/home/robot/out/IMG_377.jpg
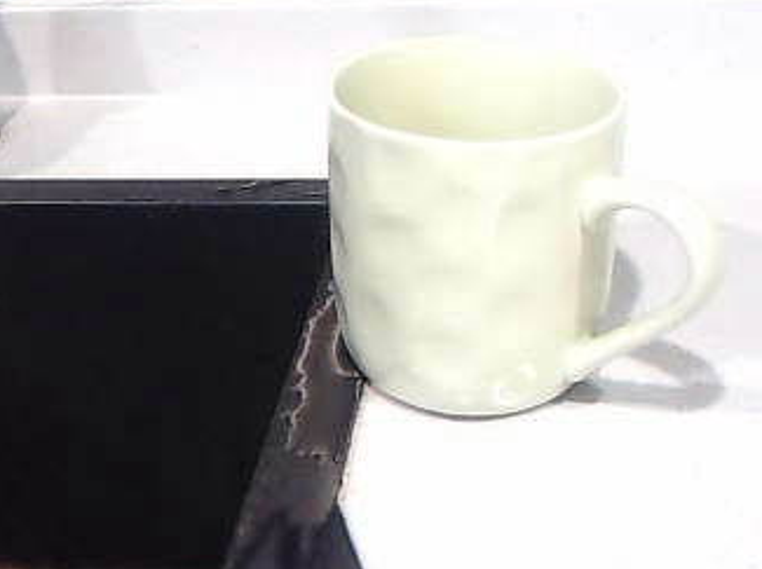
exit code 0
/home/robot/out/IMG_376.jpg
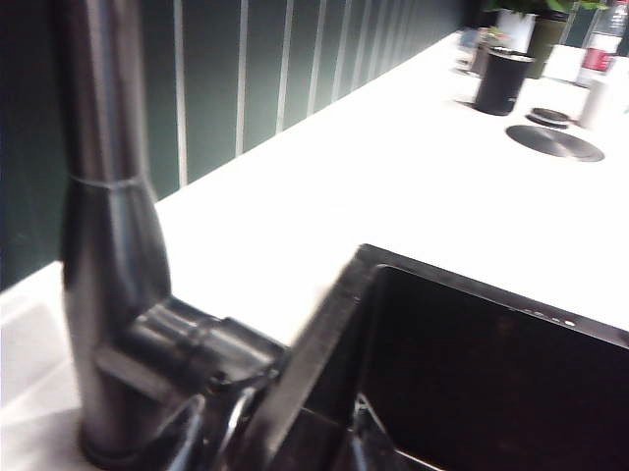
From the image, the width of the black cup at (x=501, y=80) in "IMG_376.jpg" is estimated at 0.07m.
